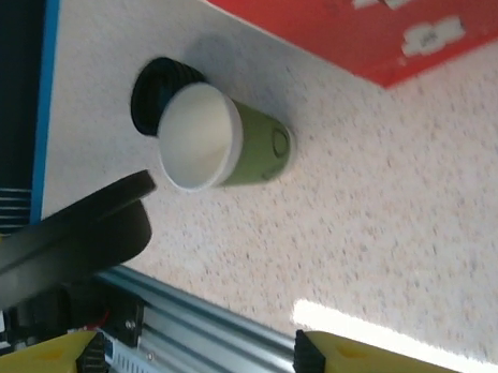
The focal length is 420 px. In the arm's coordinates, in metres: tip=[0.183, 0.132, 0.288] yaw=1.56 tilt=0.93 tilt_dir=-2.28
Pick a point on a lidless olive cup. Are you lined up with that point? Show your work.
Lidless olive cup: at (229, 143)
Spot straight below the gripper: (488, 264)
Gap right in the image ≈ -0.138 m
Gap up in the image ≈ 0.092 m
Image right, in the arm's axes = (cos(yaw), sin(yaw)) = (cos(1.56), sin(1.56)) = (0.011, 1.000)
Image up, in the arm's axes = (-sin(yaw), cos(yaw)) = (-1.000, 0.011)
Move = gap right × image right + gap up × image up = -0.138 × (0.011, 1.000) + 0.092 × (-1.000, 0.011) = (-0.094, -0.137) m
New position = tip + move = (0.183, 0.132) + (-0.094, -0.137) = (0.089, -0.005) m
Distance to move = √((-0.094)² + (-0.137)²) = 0.166 m
Lined up (within 0.02 m)? 0.166 ≥ 0.02, so no
